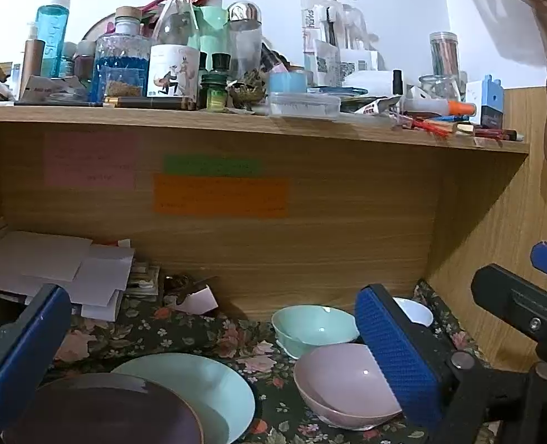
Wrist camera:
### Work out how far the spot at 259,393 is from the camera's viewpoint. Tell me briefly.
Estimated at 41.1 cm.

### Camera distance of the spot at 103,166? Tell me briefly.
I'd estimate 46.3 cm.

### what is distance of the spot at 318,384 to the camera
Tell me briefly.
Somewhere near 41.7 cm.

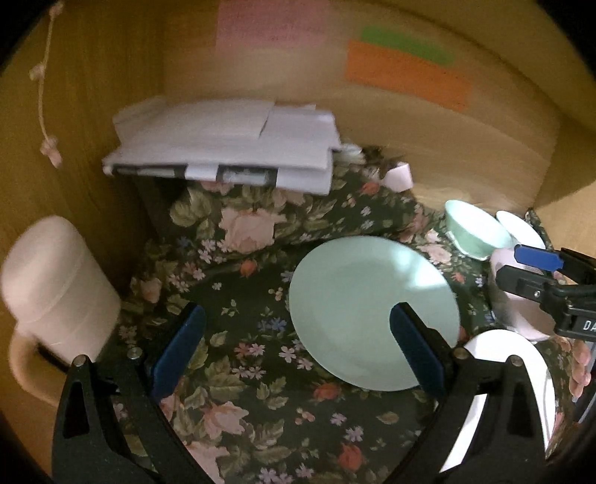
### Work out how far the spot at 244,174 is from the camera's viewpoint. Tell me briefly.
Estimated at 15.9 cm.

### Camera distance of the spot at 345,356? Tell me briefly.
I'd estimate 17.8 cm.

### what is distance of the spot at 254,354 to the camera
Tell me briefly.
Somewhere near 17.5 cm.

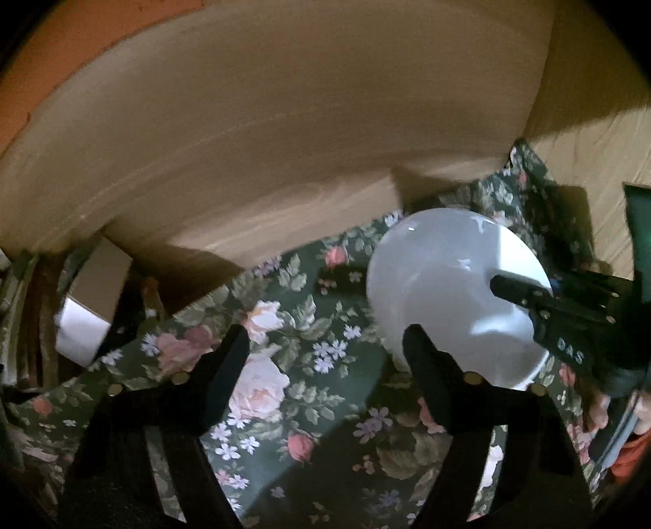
### Work out how far the spot at 389,194 is from the camera's viewpoint. Tell me briefly.
Estimated at 22.4 cm.

### Camera distance of the spot at 492,247? Tell me briefly.
I'd estimate 16.5 cm.

### what is distance of the spot at 308,147 to the camera
Tell me briefly.
Somewhere near 15.6 cm.

